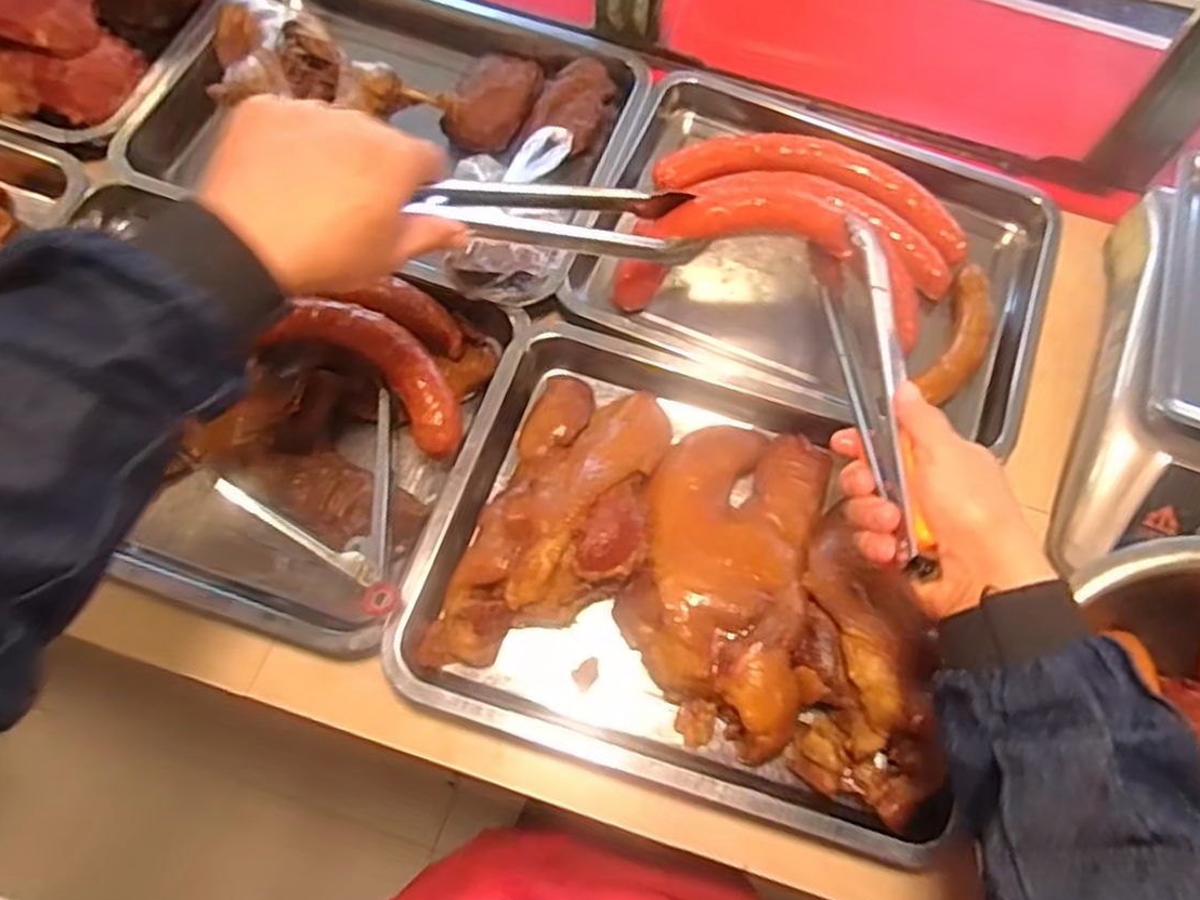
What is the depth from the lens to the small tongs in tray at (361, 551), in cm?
52.4
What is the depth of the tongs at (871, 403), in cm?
52.4
